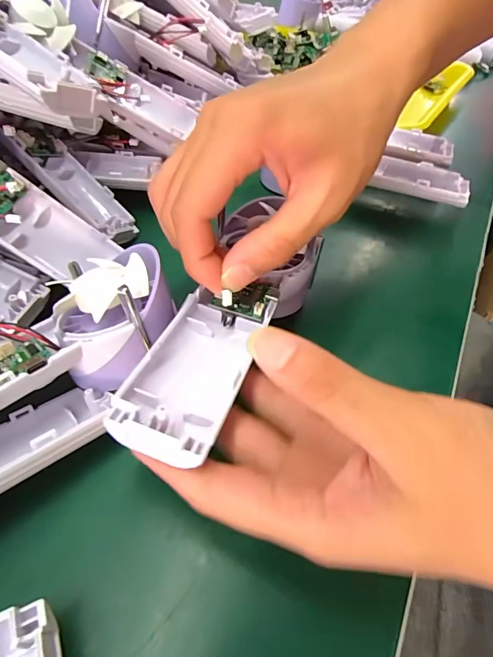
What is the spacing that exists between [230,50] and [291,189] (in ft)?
0.722

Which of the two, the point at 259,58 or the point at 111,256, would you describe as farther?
the point at 259,58

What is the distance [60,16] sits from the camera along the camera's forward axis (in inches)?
10.25

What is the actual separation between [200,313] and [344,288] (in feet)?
0.558

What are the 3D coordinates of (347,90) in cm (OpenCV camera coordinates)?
(4.5, -10.7, 17.4)

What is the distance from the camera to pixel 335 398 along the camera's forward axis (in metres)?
0.129

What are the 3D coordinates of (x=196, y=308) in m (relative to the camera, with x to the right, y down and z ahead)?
(-0.027, -0.011, 0.205)

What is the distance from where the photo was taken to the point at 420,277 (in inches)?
13.31

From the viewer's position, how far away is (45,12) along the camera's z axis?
251 millimetres

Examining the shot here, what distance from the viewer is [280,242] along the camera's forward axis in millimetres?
174

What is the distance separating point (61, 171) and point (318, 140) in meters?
0.217

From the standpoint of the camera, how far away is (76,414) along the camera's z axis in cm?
19.4

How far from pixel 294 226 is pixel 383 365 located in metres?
0.110

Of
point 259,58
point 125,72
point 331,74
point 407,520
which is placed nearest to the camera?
point 407,520

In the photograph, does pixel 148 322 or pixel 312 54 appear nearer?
pixel 148 322

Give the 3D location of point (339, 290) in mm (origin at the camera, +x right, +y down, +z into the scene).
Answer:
(79, -32, 332)

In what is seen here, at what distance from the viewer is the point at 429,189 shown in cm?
30.7

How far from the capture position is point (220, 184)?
0.161m

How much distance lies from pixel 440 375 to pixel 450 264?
154 mm

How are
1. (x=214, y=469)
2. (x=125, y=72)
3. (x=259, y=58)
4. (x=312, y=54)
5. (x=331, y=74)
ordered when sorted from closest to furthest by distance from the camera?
(x=214, y=469) < (x=331, y=74) < (x=125, y=72) < (x=259, y=58) < (x=312, y=54)

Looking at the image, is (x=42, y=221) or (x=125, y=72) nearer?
(x=42, y=221)

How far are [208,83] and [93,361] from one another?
0.277m

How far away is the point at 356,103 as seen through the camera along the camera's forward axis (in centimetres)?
17.2
